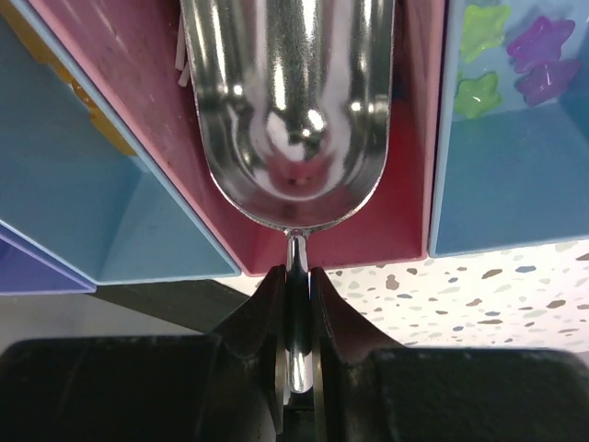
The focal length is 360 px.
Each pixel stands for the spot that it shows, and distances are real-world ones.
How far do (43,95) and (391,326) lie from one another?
1.242 ft

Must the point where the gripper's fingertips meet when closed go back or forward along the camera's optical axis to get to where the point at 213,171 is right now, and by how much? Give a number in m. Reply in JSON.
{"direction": "back", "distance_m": 0.023}

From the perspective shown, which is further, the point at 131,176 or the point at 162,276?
the point at 131,176

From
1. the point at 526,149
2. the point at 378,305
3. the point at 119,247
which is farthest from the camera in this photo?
the point at 378,305

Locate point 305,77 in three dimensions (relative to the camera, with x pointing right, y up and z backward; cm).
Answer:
(0.1, 4.5, -10.9)

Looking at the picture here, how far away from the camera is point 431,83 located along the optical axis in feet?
0.256

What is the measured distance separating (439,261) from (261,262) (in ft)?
0.584

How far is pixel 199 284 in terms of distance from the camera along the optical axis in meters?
0.327

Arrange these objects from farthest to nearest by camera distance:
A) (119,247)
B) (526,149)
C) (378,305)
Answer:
(378,305), (119,247), (526,149)

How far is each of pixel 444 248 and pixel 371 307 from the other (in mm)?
238

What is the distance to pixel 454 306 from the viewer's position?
0.362m

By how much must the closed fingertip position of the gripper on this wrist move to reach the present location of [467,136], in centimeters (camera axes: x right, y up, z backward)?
(7.8, 6.0, -1.8)

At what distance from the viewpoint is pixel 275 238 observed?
0.560 feet

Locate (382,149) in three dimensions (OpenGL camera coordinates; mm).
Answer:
(27, 26, -121)

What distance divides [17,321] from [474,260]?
492mm

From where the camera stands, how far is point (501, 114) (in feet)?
0.549

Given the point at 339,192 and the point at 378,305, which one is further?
the point at 378,305

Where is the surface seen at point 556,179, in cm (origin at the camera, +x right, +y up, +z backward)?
(10.4, 1.9, -14.6)

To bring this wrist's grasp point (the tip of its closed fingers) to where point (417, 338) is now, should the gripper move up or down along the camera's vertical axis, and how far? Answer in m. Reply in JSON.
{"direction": "down", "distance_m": 0.120}

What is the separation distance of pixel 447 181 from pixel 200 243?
0.115 metres

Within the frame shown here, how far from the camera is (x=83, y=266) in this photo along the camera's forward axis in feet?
0.531

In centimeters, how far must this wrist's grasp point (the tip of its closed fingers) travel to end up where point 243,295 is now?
21.0

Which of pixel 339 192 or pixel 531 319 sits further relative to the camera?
pixel 531 319

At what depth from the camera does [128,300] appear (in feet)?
1.158

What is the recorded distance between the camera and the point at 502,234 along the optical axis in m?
0.140

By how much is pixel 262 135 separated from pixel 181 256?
0.077 m

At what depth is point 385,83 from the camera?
0.110 meters
